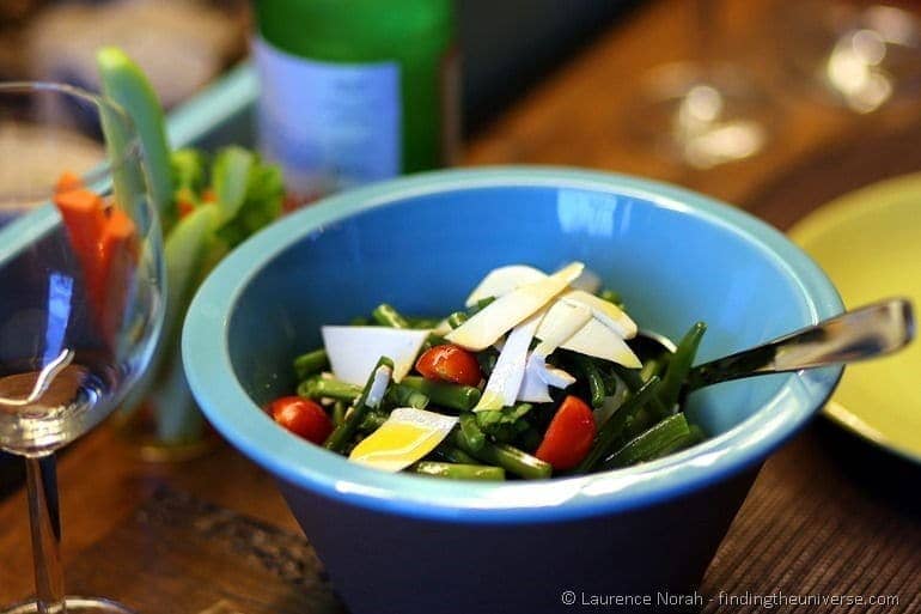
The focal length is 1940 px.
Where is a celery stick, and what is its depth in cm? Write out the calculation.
Pixel: (144, 121)
Edges: (113, 47), (175, 222)
Span in pixels = √((175 - 113)² + (222 - 47)²) = 186 px
True span ≈ 7.6 cm
Distance from the camera = focal length × true span / span in pixels = 1940 × 7.6 / 186 = 79.3 cm
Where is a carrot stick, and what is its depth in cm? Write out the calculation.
Pixel: (116, 269)
Edges: (110, 345), (121, 210)
Span in pixels = √((121 - 110)² + (345 - 210)²) = 135 px
True span ≈ 4.8 cm
Distance from the camera = focal length × true span / span in pixels = 1940 × 4.8 / 135 = 69.0 cm
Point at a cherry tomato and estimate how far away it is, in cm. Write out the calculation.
Pixel: (568, 435)
Edges: (554, 468), (583, 401)
Span in pixels = √((583 - 554)² + (468 - 401)²) = 73 px
True span ≈ 2.5 cm
Distance from the camera = focal length × true span / span in pixels = 1940 × 2.5 / 73 = 66.4 cm
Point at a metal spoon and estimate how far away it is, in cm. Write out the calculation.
Pixel: (809, 344)
Edges: (634, 346), (914, 324)
Span in pixels = √((914 - 634)² + (346 - 324)²) = 281 px
True span ≈ 9.2 cm
Distance from the camera = focal length × true span / span in pixels = 1940 × 9.2 / 281 = 63.5 cm
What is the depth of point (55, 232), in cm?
68.4
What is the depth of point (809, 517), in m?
0.767
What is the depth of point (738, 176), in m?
1.045
